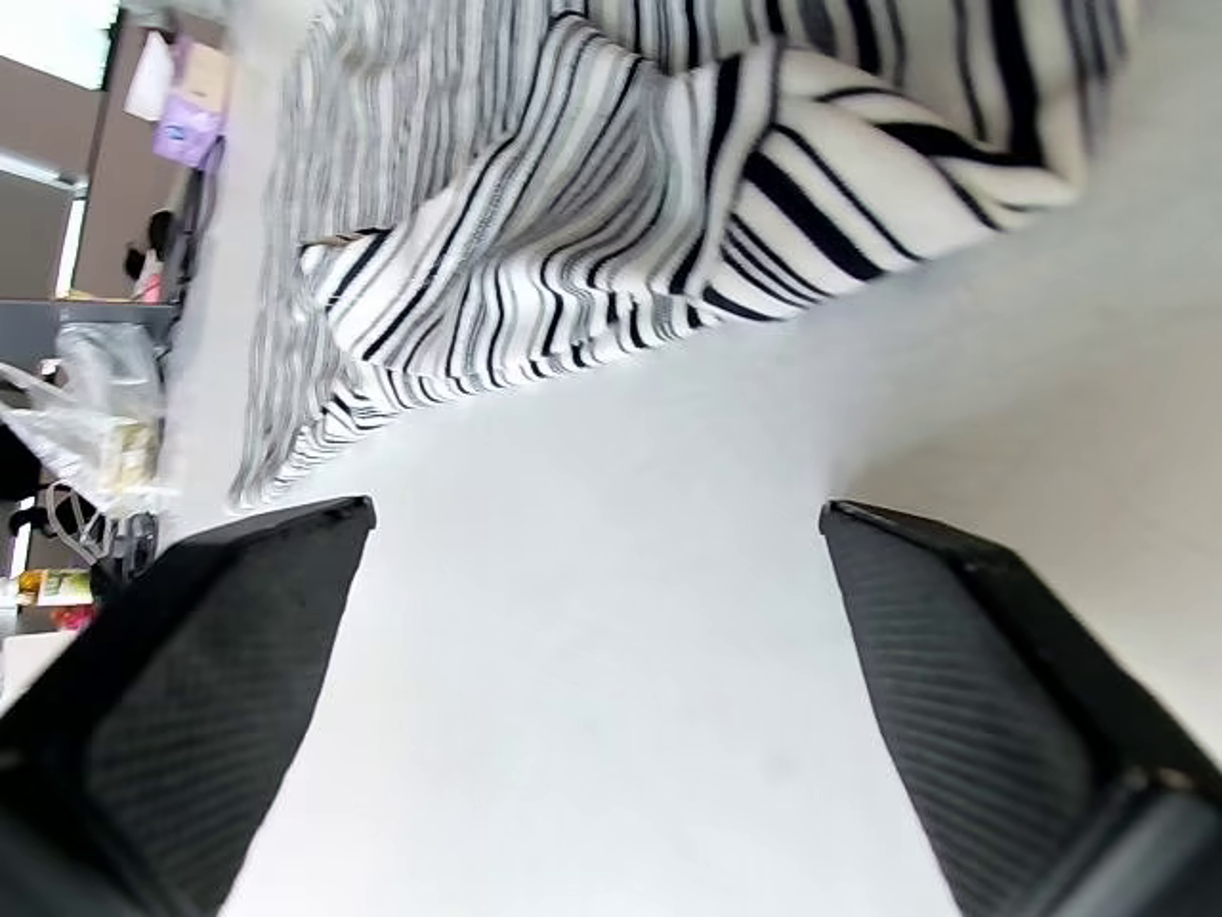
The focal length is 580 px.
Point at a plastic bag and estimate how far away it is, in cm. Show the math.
Position in the image: (90, 428)
Edges: (82, 325), (82, 493)
Span in pixels = 493 - 325 = 168 px
Real span: about 22.7 cm
Distance = focal length * real span / span in pixels = 580 * 22.7 / 168 = 78.4 cm
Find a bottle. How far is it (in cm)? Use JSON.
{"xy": [41, 587], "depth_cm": 88.5}
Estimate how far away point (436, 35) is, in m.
0.239
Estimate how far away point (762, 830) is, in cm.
10.9
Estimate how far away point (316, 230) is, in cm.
32.9
